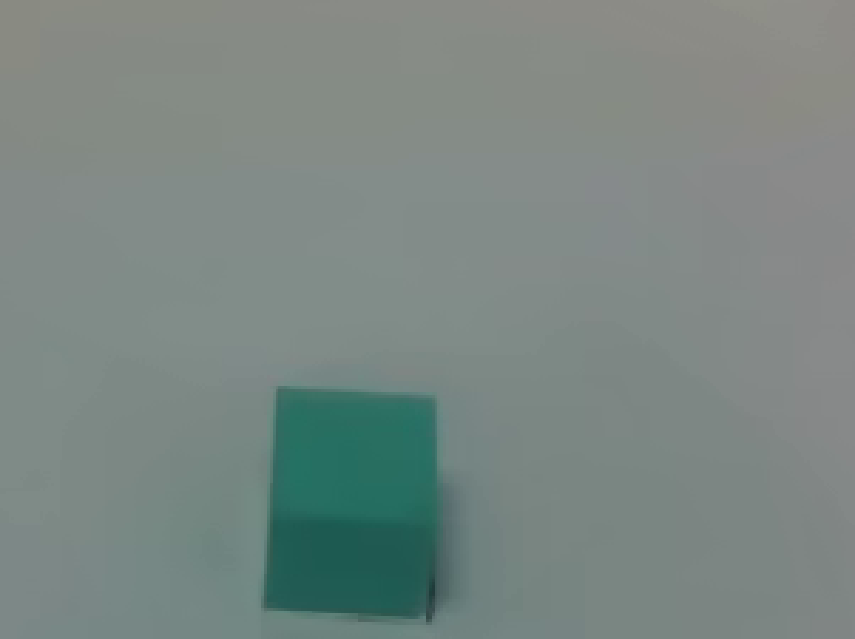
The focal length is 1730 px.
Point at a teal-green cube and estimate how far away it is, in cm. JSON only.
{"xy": [350, 546], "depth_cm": 41.4}
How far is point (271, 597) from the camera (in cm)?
43.1
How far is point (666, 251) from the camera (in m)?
0.52
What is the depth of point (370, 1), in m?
0.60
